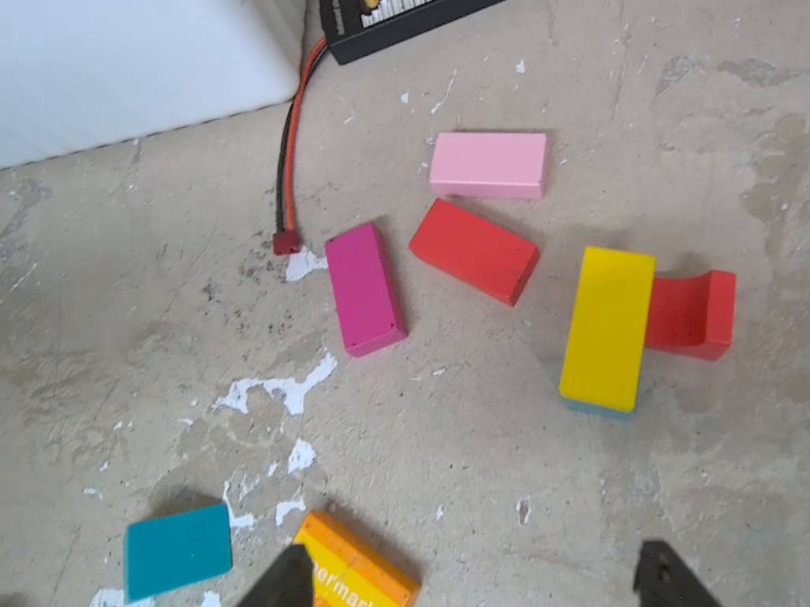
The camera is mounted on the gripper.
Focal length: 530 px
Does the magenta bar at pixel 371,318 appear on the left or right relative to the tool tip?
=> left
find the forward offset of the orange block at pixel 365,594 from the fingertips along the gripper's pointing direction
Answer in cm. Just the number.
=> 8.0
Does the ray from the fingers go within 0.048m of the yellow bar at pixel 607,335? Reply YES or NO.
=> NO
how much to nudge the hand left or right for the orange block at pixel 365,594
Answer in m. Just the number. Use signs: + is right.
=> -0.042
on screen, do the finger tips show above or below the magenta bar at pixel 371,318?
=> below
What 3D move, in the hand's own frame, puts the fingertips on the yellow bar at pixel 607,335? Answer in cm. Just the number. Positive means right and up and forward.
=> (5.5, -2.6, 11.2)
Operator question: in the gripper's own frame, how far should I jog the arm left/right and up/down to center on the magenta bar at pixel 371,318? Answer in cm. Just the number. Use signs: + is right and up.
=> (-4.7, -5.0)
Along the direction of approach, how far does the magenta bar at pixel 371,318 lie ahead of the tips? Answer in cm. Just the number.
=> 16.4
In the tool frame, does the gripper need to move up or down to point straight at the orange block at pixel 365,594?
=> down
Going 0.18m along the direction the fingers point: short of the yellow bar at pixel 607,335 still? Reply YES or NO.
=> NO
